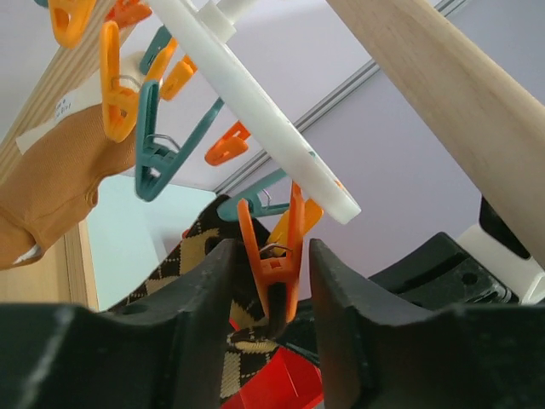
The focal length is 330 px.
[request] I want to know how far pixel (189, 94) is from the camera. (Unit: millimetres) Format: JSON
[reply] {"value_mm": 677}
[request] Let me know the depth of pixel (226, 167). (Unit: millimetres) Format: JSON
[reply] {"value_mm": 991}
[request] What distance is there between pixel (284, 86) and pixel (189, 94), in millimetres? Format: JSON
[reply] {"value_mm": 236}
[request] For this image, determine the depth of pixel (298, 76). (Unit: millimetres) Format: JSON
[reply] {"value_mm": 784}
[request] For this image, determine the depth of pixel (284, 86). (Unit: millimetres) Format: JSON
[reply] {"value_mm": 793}
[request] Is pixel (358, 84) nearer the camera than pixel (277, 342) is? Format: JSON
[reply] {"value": false}
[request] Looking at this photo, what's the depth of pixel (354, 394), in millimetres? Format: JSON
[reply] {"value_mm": 72}
